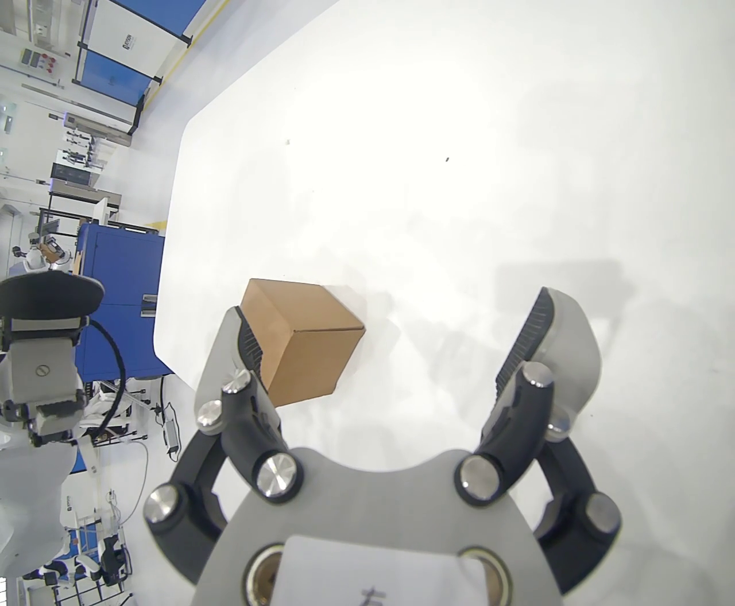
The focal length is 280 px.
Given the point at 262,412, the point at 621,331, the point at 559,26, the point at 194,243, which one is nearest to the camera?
the point at 262,412

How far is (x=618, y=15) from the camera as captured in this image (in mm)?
161

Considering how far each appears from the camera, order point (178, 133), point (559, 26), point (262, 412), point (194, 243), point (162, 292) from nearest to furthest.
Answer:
point (262, 412) < point (559, 26) < point (194, 243) < point (162, 292) < point (178, 133)

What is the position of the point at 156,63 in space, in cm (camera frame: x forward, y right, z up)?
(355.9, -332.3, 331.6)

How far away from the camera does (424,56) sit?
24.8 centimetres

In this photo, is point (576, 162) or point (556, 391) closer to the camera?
point (556, 391)

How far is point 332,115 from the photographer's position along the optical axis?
0.320 meters

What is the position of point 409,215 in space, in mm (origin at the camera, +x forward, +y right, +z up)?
(243, 25, 66)

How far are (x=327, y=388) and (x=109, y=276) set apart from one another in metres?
1.319

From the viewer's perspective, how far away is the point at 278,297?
0.232 m

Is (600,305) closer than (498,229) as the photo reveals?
Yes

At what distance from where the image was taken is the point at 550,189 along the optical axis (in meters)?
0.180

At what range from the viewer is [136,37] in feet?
10.175

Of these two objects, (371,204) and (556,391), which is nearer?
(556,391)

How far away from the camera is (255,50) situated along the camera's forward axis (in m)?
2.111

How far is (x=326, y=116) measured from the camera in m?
0.326

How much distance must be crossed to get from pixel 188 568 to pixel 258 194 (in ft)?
1.427

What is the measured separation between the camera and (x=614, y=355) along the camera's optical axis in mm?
154

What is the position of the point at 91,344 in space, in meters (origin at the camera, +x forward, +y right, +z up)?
(0.996, -1.178, -0.213)

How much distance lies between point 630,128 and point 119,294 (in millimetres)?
1552

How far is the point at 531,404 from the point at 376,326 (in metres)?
0.185

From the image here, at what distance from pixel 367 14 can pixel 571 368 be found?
41.4cm

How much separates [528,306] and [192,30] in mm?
5262
